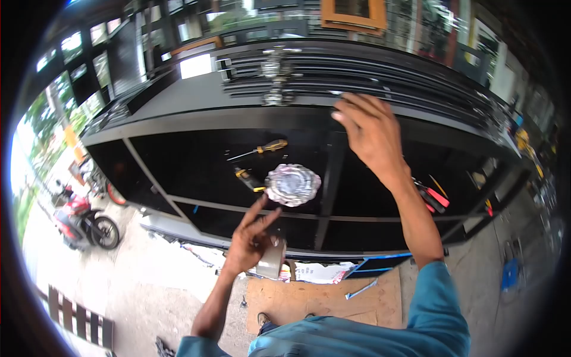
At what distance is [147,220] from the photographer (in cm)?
94.4

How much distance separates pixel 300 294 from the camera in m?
1.19

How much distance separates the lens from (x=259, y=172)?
611 millimetres

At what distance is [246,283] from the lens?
4.082 feet

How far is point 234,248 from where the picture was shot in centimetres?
29.3

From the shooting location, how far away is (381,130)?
0.690ft

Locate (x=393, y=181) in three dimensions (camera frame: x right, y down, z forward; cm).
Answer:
(14.6, 0.9, 23.3)

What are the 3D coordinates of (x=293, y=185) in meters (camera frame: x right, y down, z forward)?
(0.006, 0.031, 0.562)

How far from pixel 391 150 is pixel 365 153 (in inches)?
1.48

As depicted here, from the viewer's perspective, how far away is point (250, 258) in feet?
0.95

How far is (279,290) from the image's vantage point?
3.971 feet

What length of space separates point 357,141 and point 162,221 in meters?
1.10

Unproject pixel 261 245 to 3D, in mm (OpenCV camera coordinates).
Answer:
(-57, 132, 327)

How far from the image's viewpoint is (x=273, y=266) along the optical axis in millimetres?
325

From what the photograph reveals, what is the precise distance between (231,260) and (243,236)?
51 millimetres
